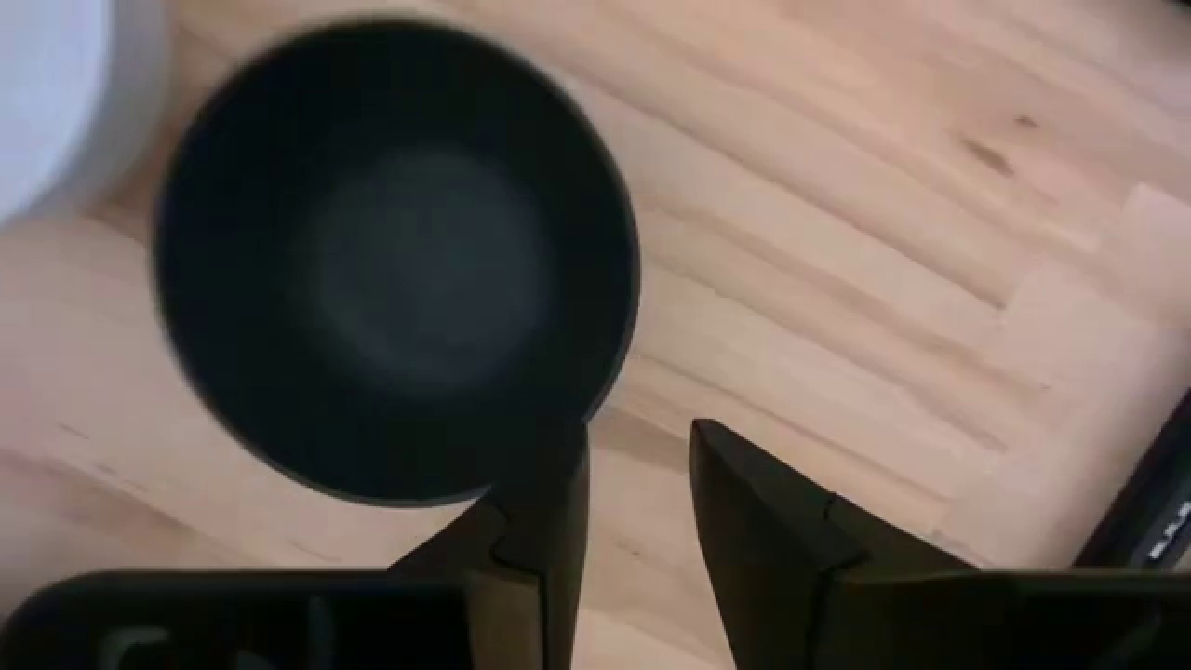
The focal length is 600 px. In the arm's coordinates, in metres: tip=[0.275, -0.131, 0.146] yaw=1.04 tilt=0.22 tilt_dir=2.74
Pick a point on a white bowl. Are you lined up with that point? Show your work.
White bowl: pixel (84, 47)
Where the gripper would land: (632, 362)
Error right in the image: about -0.162 m
Error up in the image: about 0.095 m
Image right, in the arm's axes = (cos(yaw), sin(yaw)) = (cos(1.04), sin(1.04)) = (0.506, 0.862)
Image up, in the arm's axes = (-sin(yaw), cos(yaw)) = (-0.862, 0.506)
Move = error right * image right + error up * image up = -0.162 * (0.506, 0.862) + 0.095 * (-0.862, 0.506) = (-0.164, -0.092) m
Target = tip + move = (0.275, -0.131) + (-0.164, -0.092) = (0.111, -0.223) m
Distance to move = sqrt((-0.164)^2 + (-0.092)^2) = 0.188 m
Lined up (within 0.02 m)? 0.188 >= 0.02, so no
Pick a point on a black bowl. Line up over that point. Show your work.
Black bowl: pixel (399, 267)
Where the gripper would land: (632, 362)
Error right in the image: about -0.093 m
Error up in the image: about 0.029 m
Image right, in the arm's axes = (cos(yaw), sin(yaw)) = (cos(1.04), sin(1.04)) = (0.506, 0.862)
Image up, in the arm's axes = (-sin(yaw), cos(yaw)) = (-0.862, 0.506)
Move = error right * image right + error up * image up = -0.093 * (0.506, 0.862) + 0.029 * (-0.862, 0.506) = (-0.072, -0.065) m
Target = tip + move = (0.275, -0.131) + (-0.072, -0.065) = (0.203, -0.196) m
Distance to move = sqrt((-0.072)^2 + (-0.065)^2) = 0.097 m
Lined up before moving (within 0.02 m)? 0.097 >= 0.02, so no
